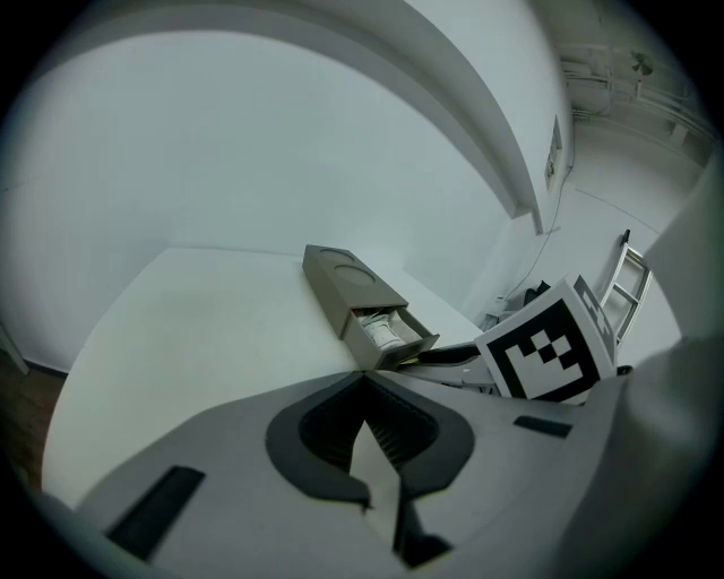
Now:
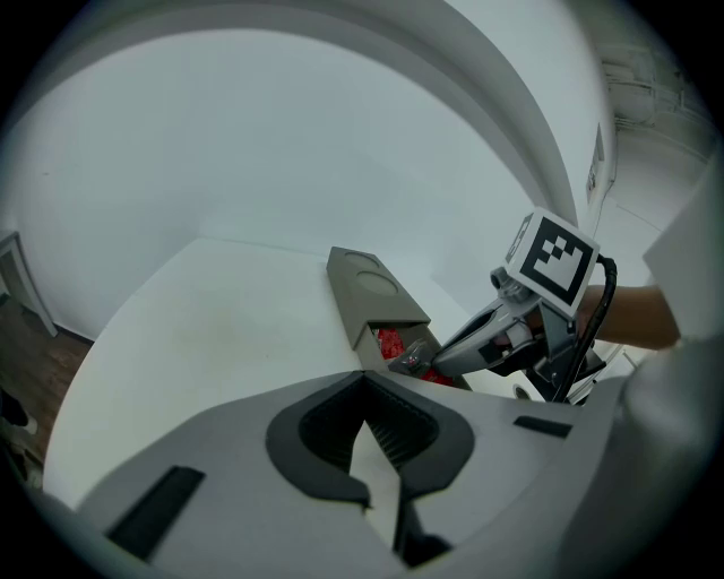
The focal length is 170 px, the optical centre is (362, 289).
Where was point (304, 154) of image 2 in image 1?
[272, 155]
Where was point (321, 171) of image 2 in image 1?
[289, 171]
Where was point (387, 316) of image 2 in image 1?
[368, 302]
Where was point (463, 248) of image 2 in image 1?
[430, 237]
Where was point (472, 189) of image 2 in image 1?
[434, 181]
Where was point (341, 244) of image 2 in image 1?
[314, 243]
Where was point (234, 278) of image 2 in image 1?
[210, 285]
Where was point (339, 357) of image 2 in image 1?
[327, 352]
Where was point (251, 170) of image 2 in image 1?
[219, 173]
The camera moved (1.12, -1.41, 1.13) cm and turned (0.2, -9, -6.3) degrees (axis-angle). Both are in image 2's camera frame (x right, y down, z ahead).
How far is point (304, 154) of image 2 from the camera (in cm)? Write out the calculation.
Same point in image 1: (272, 155)
Lens distortion: too large to triangulate
Depth: about 33.3 cm
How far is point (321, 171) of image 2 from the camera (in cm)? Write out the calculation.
Same point in image 1: (289, 171)
Lens distortion: too large to triangulate
Depth: about 36.8 cm
